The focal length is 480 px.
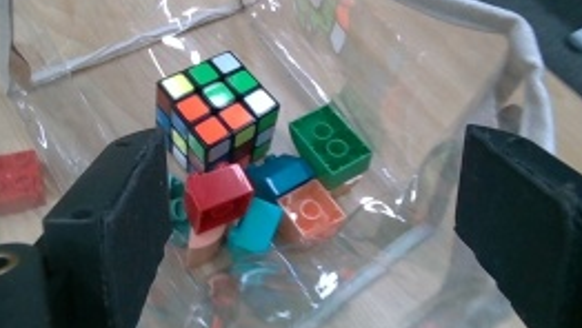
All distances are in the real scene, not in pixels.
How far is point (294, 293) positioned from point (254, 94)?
4.82 inches

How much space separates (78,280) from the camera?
0.068 meters

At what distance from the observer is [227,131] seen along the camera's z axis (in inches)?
10.85

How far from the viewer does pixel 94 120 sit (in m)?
0.326

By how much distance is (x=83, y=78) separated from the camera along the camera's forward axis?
34.0cm

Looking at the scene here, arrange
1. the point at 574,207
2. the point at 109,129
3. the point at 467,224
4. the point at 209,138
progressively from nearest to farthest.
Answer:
the point at 574,207
the point at 467,224
the point at 209,138
the point at 109,129

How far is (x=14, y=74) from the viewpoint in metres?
0.295

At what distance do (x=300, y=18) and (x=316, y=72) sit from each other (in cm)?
5.5

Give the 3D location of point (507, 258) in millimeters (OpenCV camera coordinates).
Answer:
(38, 16, 88)

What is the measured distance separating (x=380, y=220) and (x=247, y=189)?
0.387 feet

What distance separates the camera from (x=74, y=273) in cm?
6.8

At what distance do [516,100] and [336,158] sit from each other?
15.3cm

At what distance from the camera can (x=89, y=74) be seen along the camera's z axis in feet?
1.127

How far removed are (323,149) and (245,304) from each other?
0.342ft

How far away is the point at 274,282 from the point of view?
0.296 m

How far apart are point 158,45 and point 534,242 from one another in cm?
34.0

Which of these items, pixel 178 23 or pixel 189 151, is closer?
pixel 189 151

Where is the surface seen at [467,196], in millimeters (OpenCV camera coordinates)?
(36, 6, 100)

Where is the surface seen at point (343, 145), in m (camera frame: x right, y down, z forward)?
(0.032, -0.012, 0.303)

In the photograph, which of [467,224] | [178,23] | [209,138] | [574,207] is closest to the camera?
[574,207]

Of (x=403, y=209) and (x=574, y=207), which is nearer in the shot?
(x=574, y=207)

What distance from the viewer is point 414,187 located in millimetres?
348

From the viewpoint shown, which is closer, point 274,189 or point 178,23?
point 274,189
